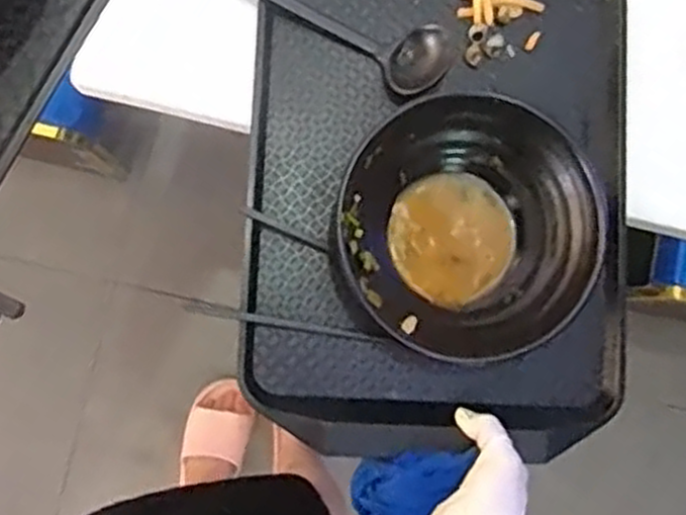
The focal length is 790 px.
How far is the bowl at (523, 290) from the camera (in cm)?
58.6
